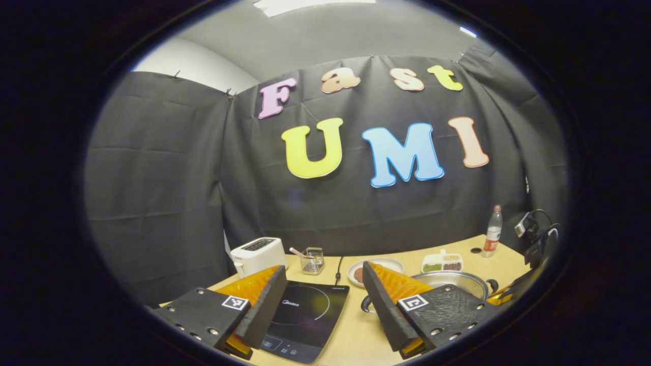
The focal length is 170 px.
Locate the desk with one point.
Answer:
(356, 335)

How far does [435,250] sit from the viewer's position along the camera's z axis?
59.3cm

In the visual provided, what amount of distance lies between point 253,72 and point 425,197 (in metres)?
3.103

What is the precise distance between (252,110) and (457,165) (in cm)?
139.4

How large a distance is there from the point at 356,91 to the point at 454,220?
99.7 cm

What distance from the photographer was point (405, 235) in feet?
2.357

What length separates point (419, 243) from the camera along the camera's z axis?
694mm

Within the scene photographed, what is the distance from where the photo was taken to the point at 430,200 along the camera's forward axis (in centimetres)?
69.0

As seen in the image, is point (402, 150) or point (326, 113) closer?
point (402, 150)

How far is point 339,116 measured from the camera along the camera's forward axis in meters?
0.824

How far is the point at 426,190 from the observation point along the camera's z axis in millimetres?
695

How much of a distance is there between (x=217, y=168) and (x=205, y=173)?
117 mm

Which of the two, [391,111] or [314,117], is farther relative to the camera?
[314,117]

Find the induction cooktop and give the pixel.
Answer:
[305,315]

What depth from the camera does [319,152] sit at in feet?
2.763

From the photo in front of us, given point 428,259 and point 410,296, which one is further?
point 428,259

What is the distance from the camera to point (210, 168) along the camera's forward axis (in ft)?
3.025

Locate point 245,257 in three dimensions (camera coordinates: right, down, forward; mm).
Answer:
(-280, 282, 469)

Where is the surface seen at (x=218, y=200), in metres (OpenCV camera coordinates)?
(-0.727, 0.106, 0.937)
